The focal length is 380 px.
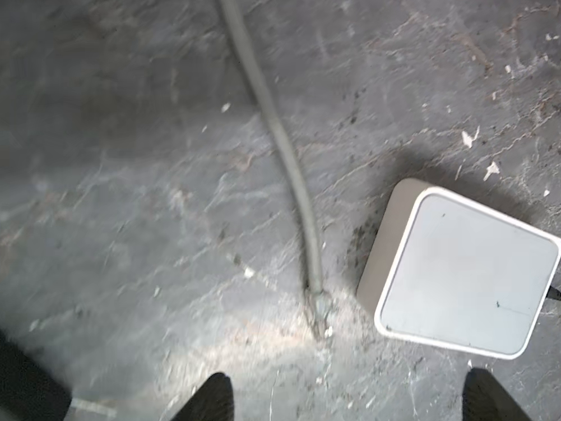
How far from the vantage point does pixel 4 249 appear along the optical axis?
15.7 centimetres

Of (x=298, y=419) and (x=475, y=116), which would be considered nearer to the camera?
(x=475, y=116)

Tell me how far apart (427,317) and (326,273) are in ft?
0.174

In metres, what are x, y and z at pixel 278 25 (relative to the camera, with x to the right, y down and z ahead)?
(0.000, -0.072, 0.154)

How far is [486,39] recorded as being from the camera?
17.3 cm

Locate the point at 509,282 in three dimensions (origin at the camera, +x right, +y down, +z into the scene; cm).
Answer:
(12.0, 3.6, 18.3)

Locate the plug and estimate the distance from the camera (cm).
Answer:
[320,313], 19.0 cm

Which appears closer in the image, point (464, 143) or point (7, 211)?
point (7, 211)

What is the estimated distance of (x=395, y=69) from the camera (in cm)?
16.8

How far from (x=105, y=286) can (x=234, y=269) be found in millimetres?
49

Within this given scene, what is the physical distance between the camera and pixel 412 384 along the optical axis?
0.213 m

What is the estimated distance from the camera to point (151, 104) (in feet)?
0.504

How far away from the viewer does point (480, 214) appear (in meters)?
0.169

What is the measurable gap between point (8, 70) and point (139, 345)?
107mm

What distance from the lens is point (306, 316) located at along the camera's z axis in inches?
7.44

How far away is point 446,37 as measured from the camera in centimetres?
16.9

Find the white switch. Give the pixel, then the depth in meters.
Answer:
[461, 269], 0.175 meters

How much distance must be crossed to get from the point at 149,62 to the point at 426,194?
124mm

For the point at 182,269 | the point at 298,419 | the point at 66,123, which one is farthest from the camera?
the point at 298,419
